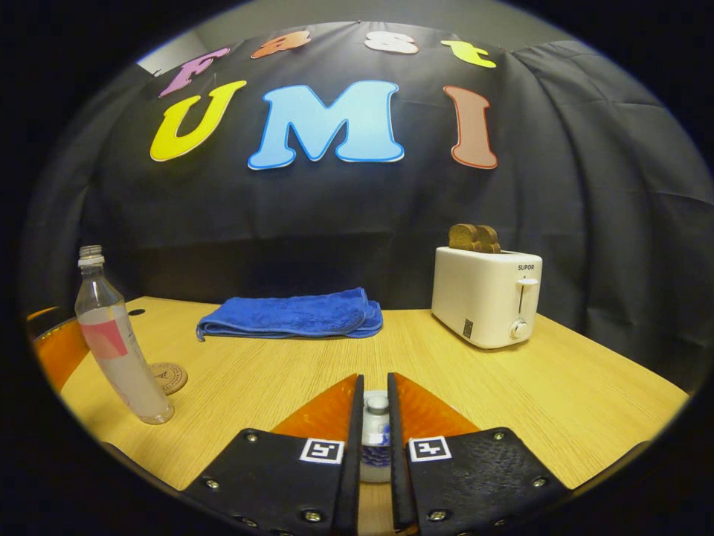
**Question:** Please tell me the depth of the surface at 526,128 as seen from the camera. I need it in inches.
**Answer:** 17.9 inches from the camera.

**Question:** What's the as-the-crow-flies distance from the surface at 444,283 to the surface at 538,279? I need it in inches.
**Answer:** Best guess: 7.1 inches.

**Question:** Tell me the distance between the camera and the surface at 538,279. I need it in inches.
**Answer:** I'd say 11.3 inches.

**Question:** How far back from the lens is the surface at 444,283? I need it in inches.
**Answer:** Somewhere near 16.8 inches.

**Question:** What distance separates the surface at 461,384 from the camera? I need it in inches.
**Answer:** The depth is 9.3 inches.

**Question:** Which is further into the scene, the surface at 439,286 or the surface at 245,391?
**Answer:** The surface at 439,286, by depth.

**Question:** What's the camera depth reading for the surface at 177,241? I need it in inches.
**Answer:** The surface at 177,241 sits about 19.6 inches away.

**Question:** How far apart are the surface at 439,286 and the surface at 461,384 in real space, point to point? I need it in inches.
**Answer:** That's roughly 9.7 inches.

